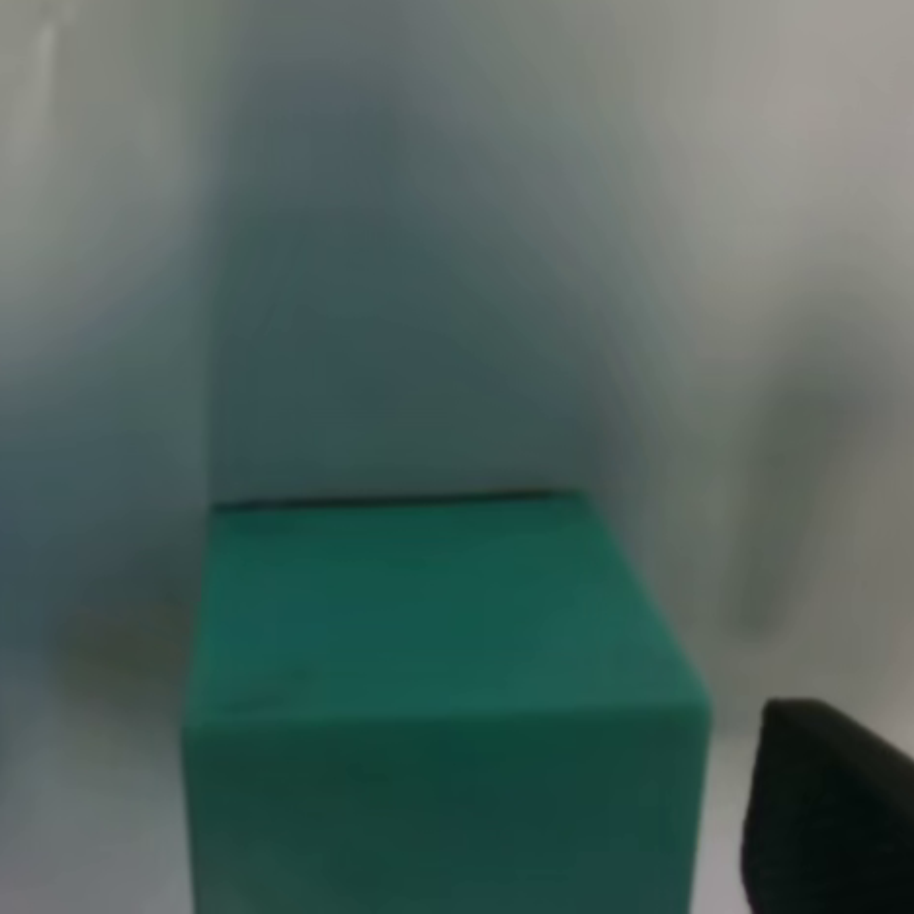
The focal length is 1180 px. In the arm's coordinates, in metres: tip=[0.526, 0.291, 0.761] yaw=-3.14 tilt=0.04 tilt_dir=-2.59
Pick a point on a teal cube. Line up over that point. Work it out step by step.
Teal cube: at (434, 700)
Going straight down, the gripper lands at: (369, 741)
Offset right in the image ≈ 0.004 m
Offset up in the image ≈ 0.021 m
Image right, in the arm's axes = (cos(yaw), sin(yaw)) = (cos(-3.14), sin(-3.14)) = (-1.000, -0.002)
Image up, in the arm's axes = (-sin(yaw), cos(yaw)) = (0.002, -1.000)
Move = offset right × image right + offset up × image up = 0.004 × (-1.000, -0.002) + 0.021 × (0.002, -1.000) = (-0.004, -0.021) m
New position = tip + move = (0.526, 0.291) + (-0.004, -0.021) = (0.522, 0.270) m
Distance to move = √((-0.004)² + (-0.021)²) = 0.021 m
Lined up before the move (within 0.02 m)? 0.021 ≥ 0.02, so no
